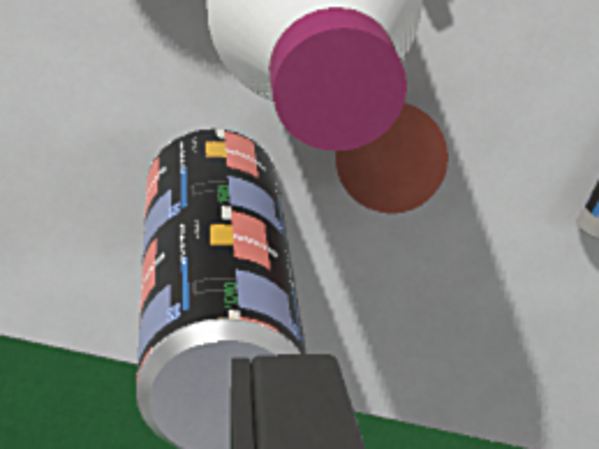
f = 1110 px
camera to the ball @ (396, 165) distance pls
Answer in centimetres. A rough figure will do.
40cm.

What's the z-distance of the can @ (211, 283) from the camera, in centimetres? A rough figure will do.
34cm.

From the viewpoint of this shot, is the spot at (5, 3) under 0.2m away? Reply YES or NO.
NO.

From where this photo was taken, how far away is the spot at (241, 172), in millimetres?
405mm.

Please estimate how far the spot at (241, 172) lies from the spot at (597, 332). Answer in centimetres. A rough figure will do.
20cm.

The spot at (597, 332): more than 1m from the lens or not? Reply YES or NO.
NO.

